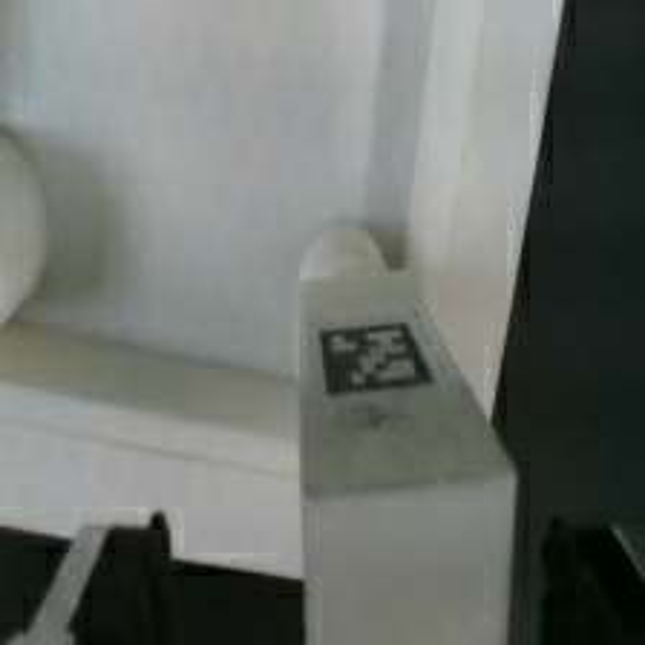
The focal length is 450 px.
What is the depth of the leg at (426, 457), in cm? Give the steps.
Actual size ≈ 3.2 cm
Opposite edges: (303, 457), (505, 457)
Size in the image = 505 − 303 = 202 px
Distance = focal length × actual size ÷ size in the image = 450 × 3.2 ÷ 202 = 7.1 cm
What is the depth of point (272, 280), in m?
0.16
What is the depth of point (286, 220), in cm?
15.4
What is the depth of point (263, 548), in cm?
14.7
